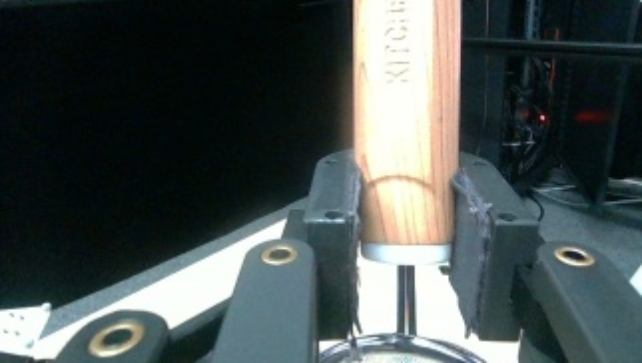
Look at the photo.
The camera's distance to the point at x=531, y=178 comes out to 1.9m.
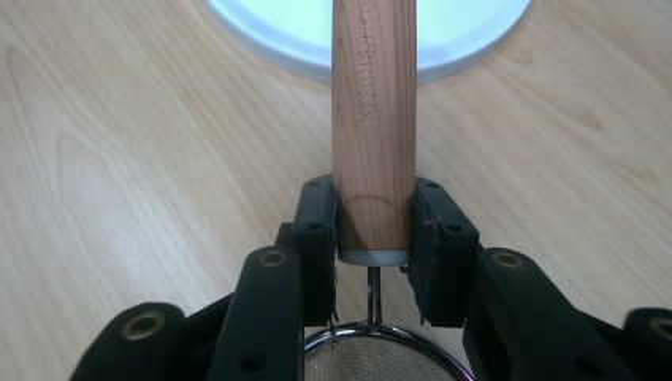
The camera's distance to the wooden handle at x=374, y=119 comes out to 0.1m.
